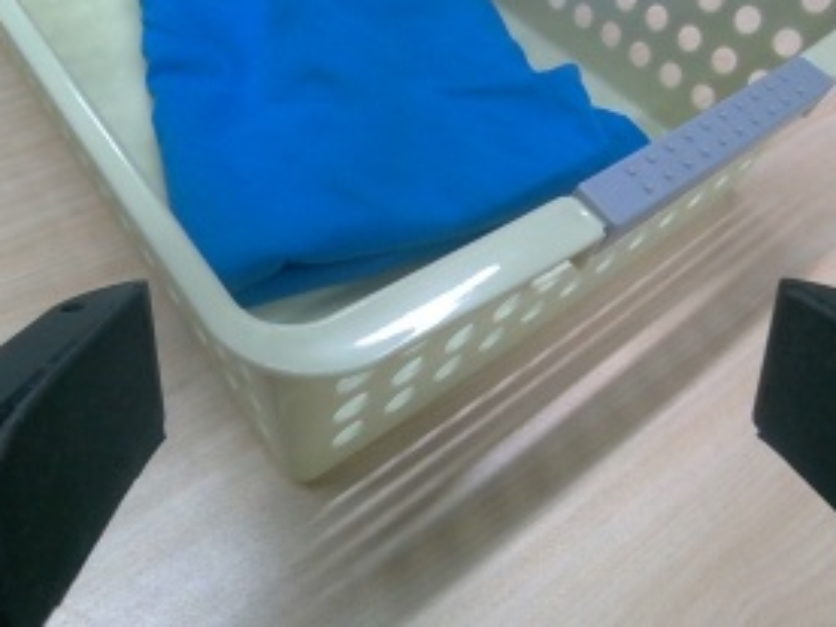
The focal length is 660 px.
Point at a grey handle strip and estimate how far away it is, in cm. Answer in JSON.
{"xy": [628, 192], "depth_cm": 12.0}
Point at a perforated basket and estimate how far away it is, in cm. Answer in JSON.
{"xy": [713, 10], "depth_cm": 22.4}
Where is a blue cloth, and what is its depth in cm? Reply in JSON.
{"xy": [364, 134], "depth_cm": 20.5}
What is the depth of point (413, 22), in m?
0.258
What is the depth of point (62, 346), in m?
0.072
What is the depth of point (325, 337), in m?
0.097
